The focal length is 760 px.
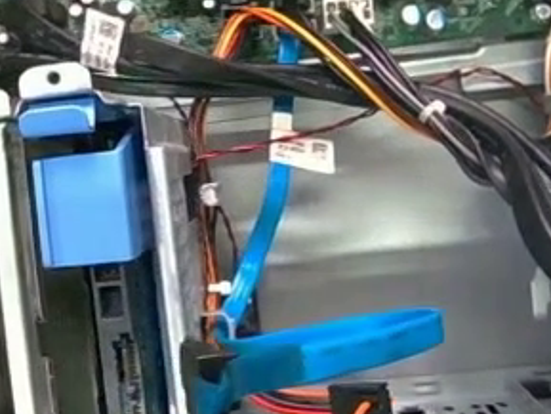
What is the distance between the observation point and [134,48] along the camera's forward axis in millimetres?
244

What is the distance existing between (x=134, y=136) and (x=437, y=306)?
0.634ft

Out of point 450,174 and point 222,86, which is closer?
point 222,86

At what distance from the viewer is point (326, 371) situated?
6.14 inches

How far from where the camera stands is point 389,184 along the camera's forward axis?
13.16 inches

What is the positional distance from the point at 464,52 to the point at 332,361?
0.20 meters

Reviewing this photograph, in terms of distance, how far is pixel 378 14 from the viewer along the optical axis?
309mm

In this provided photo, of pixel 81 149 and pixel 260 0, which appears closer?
pixel 81 149

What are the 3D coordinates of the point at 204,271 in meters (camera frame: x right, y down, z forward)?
(-0.024, 0.022, 0.258)

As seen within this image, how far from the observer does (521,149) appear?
24.5cm

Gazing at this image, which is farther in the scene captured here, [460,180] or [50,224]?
[460,180]

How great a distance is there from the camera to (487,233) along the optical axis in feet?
1.10

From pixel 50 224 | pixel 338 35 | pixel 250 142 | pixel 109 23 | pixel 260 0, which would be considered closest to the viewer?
pixel 50 224

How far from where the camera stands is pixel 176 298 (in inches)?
7.48

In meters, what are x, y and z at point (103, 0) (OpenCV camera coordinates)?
(-0.072, -0.087, 0.310)

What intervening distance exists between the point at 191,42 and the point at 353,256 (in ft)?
0.38

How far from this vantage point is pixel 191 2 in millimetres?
308

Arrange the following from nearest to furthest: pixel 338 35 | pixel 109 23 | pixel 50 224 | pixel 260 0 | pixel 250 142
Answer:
pixel 50 224, pixel 109 23, pixel 338 35, pixel 260 0, pixel 250 142

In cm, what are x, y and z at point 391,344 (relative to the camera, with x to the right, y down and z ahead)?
(2.5, 3.0, 17.0)

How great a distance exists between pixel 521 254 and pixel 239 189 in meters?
0.12

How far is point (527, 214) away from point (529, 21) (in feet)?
0.40

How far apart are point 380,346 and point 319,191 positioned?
0.561 ft

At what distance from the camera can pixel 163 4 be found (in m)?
0.31
